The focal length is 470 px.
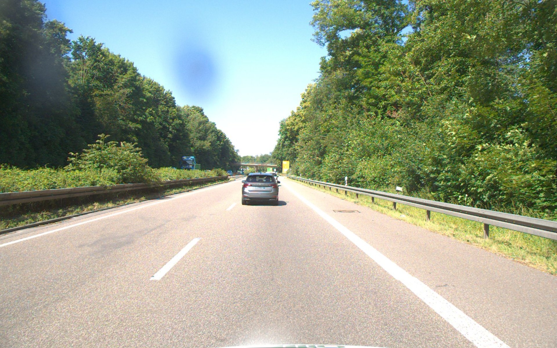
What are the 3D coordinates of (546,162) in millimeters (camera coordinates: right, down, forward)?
(7015, -227, 12471)

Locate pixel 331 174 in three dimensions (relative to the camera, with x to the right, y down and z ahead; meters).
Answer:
(4.40, 0.27, 42.41)

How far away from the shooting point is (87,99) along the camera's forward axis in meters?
62.1

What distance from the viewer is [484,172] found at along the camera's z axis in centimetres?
1490

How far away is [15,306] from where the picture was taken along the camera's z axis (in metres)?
5.27

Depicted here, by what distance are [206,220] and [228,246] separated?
496cm

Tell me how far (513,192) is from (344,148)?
84.0ft

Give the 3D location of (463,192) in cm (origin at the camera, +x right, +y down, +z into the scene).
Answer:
(627, 71, 1626)

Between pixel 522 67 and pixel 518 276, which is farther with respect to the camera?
pixel 522 67

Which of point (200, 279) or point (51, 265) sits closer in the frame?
point (200, 279)

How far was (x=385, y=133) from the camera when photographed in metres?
33.2

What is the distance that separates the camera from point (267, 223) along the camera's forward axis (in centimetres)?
1401

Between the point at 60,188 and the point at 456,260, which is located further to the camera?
the point at 60,188

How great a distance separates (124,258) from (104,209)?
1025cm

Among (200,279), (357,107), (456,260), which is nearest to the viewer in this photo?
(200,279)

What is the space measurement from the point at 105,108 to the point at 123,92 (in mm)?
9483

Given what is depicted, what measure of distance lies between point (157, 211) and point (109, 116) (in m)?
58.1

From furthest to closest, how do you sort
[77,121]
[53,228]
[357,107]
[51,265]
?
[77,121] → [357,107] → [53,228] → [51,265]

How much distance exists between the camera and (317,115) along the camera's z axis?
192ft

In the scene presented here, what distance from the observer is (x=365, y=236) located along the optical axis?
455 inches

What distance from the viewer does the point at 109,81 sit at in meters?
63.4

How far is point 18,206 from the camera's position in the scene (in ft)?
43.7

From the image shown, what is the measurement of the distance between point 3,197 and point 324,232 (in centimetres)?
820
